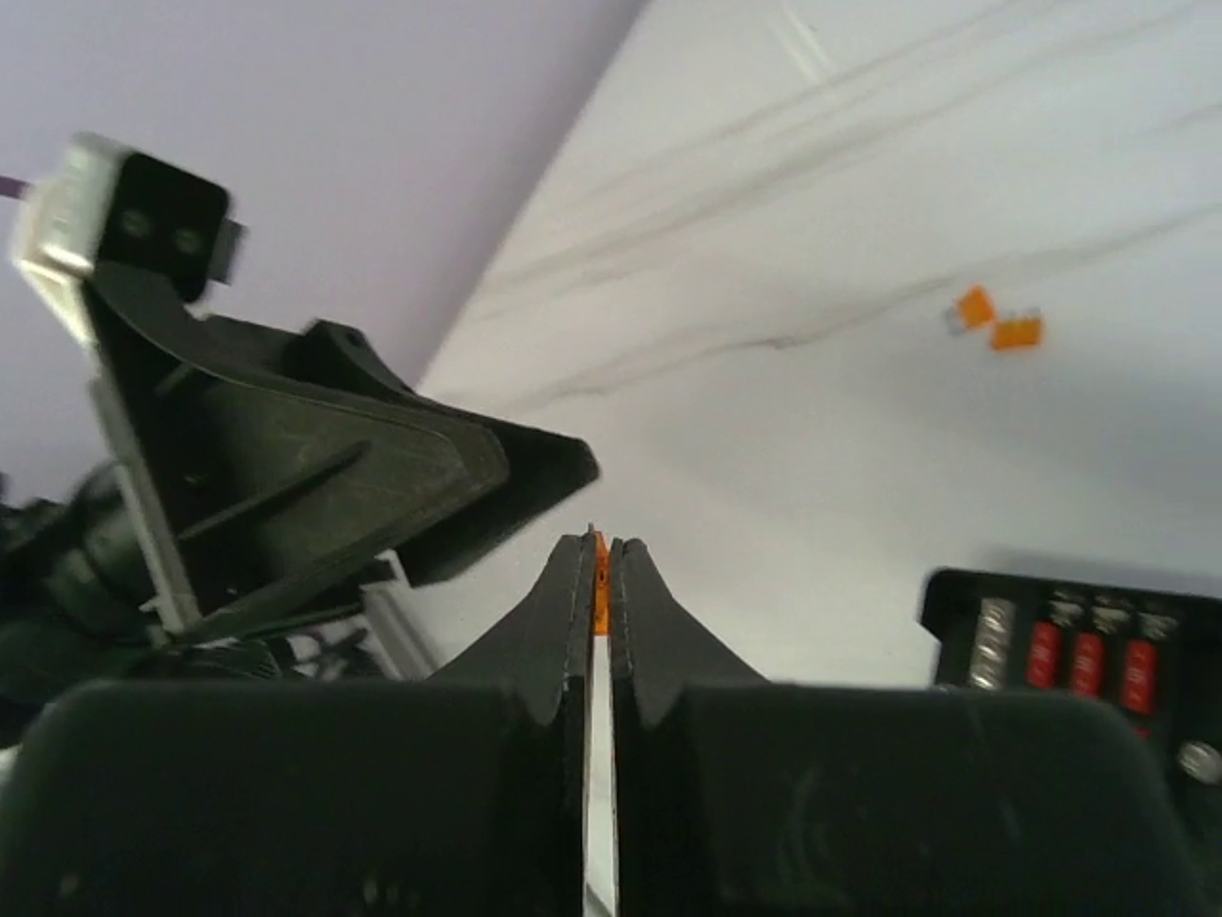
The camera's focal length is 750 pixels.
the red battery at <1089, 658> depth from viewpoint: 219 mm
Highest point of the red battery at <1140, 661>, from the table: 31 mm
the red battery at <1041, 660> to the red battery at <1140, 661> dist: 25 mm
